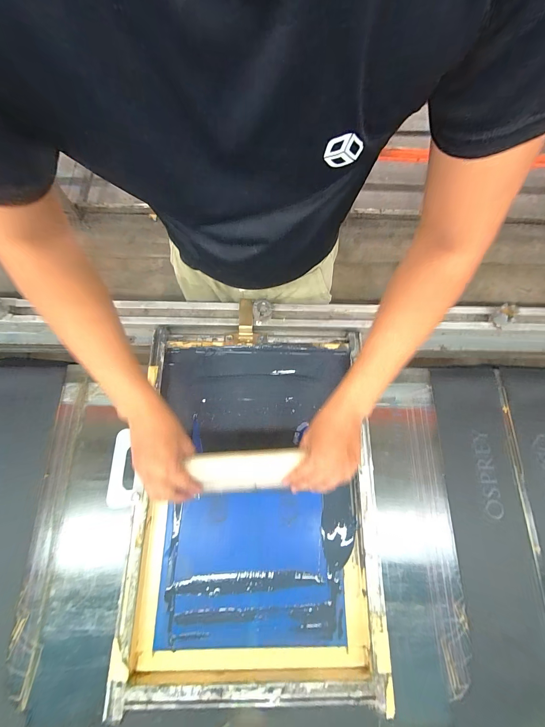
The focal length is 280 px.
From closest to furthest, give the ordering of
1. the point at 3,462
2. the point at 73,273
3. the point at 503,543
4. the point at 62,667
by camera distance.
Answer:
1. the point at 73,273
2. the point at 62,667
3. the point at 503,543
4. the point at 3,462

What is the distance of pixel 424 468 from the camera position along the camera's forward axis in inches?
19.98

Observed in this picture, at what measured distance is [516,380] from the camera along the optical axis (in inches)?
23.09

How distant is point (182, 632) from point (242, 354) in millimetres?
455

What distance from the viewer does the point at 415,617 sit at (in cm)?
43.4

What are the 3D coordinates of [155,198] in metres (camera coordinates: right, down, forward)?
(-0.115, -0.162, 0.280)

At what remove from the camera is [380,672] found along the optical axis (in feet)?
1.274

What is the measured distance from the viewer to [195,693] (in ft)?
1.234

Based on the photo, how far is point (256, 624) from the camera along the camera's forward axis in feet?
1.386

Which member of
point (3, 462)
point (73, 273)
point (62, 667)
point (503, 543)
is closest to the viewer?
point (73, 273)

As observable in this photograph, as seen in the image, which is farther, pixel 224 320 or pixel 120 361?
pixel 224 320

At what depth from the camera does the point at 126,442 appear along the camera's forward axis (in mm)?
451

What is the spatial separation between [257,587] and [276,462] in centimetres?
21.3

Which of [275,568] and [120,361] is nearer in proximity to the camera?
[120,361]

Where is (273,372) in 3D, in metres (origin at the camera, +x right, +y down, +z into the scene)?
(0.001, 0.019, 0.554)

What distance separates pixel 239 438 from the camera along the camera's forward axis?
0.517 m

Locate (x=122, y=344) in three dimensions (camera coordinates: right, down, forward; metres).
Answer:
(-0.195, -0.024, 0.365)

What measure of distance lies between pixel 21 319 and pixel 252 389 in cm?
46.3

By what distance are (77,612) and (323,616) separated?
38.1 cm

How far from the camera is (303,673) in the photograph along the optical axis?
1.285ft

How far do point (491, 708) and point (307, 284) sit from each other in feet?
2.354

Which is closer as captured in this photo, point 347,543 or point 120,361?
point 120,361

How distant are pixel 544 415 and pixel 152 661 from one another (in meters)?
0.800
